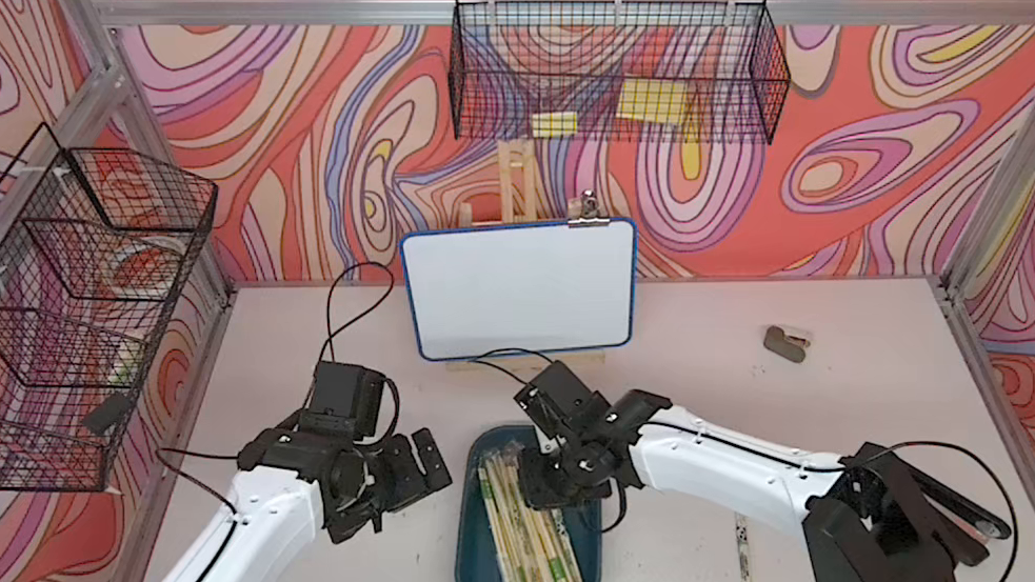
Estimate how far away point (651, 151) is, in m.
1.093
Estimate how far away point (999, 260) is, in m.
1.162
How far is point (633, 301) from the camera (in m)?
1.042
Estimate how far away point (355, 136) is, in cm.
107.2
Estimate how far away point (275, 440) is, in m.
0.613
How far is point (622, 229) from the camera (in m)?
0.971
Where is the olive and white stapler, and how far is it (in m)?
(776, 340), 1.128 m
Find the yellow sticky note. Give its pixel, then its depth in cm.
(647, 100), 91.2 cm
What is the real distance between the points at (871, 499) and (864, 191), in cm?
70.5
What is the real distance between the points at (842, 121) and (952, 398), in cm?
42.4
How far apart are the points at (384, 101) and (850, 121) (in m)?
0.638
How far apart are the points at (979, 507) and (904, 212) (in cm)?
46.7
